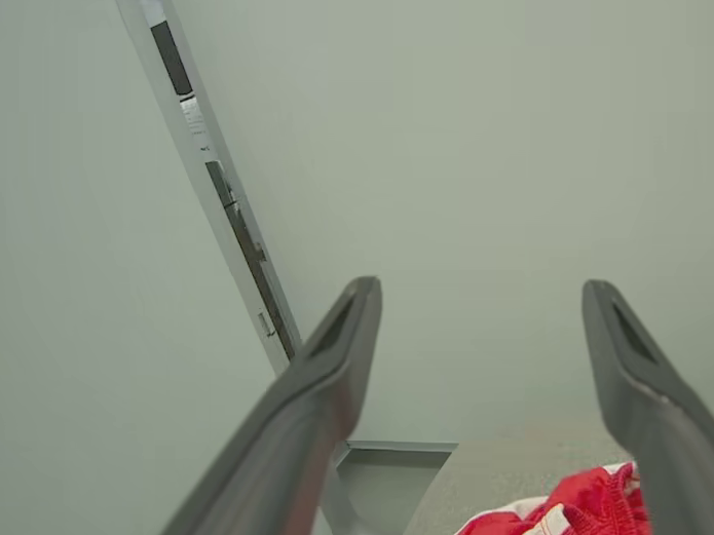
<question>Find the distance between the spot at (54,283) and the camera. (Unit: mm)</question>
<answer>528 mm.</answer>
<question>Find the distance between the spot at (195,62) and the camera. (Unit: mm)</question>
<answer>876 mm.</answer>
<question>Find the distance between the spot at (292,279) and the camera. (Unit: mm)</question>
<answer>963 mm.</answer>
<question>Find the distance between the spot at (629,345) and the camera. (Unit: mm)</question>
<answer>78 mm.</answer>
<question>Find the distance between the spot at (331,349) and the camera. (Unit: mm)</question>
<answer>88 mm.</answer>
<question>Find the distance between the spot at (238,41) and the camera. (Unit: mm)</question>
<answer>816 mm.</answer>
